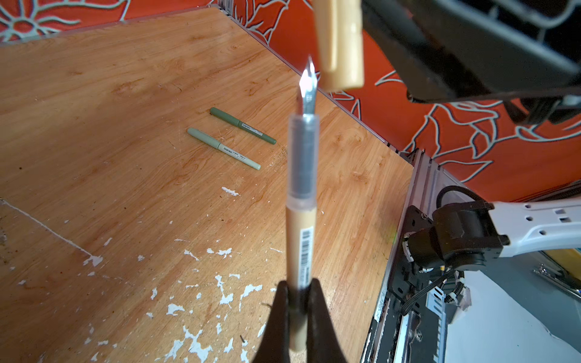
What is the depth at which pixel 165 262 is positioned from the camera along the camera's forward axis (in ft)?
0.86

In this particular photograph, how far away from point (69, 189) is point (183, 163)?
0.441 ft

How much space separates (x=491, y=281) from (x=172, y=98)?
2.459 ft

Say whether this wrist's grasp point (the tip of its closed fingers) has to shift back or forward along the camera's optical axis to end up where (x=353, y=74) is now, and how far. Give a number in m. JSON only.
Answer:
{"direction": "back", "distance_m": 0.036}

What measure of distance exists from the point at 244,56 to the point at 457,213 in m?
0.55

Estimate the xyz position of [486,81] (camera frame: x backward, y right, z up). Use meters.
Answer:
(-0.072, 0.067, 0.030)

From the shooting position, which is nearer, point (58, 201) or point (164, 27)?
point (58, 201)

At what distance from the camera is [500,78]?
0.223 ft

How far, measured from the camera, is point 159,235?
274 millimetres

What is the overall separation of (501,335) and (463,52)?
563 mm

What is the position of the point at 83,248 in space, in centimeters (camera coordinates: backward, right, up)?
(-24.2, -25.2, -8.2)

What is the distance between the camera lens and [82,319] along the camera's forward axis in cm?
21.5

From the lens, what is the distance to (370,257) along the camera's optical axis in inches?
14.53

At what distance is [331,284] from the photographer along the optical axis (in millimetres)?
322

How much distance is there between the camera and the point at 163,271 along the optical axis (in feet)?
0.84

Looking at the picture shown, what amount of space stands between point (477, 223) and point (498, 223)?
0.02m

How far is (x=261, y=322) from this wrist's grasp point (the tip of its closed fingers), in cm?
22.1

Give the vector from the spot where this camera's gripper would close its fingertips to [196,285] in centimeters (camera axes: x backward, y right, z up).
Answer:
(-16.8, -12.6, -8.3)

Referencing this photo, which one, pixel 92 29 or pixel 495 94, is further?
pixel 92 29

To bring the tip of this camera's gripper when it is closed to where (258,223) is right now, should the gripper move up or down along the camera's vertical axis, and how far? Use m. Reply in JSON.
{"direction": "down", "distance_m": 0.023}

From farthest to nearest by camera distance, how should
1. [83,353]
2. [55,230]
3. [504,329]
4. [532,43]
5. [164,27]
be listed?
[164,27] > [504,329] > [55,230] > [83,353] > [532,43]

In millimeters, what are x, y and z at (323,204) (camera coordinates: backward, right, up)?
(-390, 53, -54)

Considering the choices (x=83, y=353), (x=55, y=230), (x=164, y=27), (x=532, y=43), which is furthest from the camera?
(x=164, y=27)

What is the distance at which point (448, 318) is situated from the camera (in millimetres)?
364

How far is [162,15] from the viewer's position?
1.639ft

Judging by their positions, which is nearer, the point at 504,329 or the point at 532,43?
the point at 532,43

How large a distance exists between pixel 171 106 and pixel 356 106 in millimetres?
495
